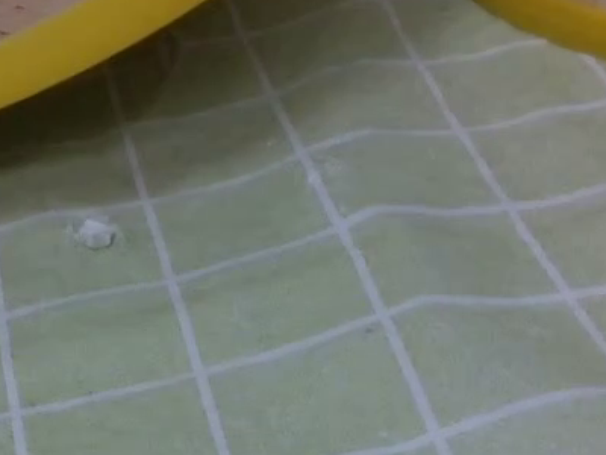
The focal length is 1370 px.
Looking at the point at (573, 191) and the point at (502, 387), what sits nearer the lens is the point at (502, 387).
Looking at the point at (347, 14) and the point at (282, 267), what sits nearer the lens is the point at (282, 267).
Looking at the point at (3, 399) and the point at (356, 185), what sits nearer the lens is the point at (3, 399).
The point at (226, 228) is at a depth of thirty-nine centimetres.
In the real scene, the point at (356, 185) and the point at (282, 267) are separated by four centimetres, point to point.
